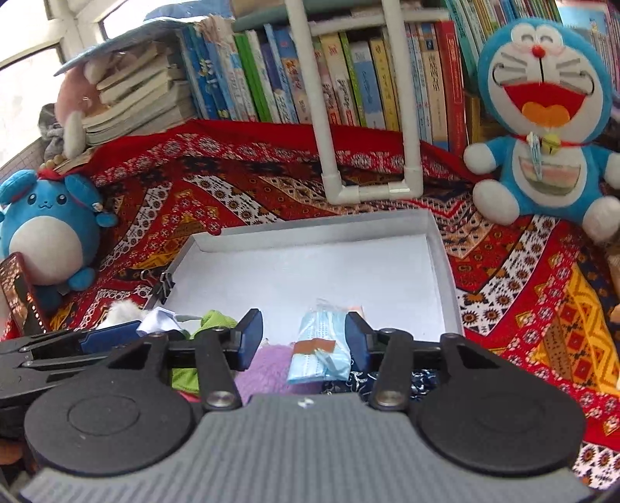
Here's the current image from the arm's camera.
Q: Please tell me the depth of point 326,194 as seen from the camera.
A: Its depth is about 39.6 cm.
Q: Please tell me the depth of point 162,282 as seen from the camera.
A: Its depth is about 30.6 cm.
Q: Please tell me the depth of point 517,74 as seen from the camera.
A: Its depth is about 19.5 cm.
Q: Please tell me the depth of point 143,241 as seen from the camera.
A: Its depth is about 43.3 cm.
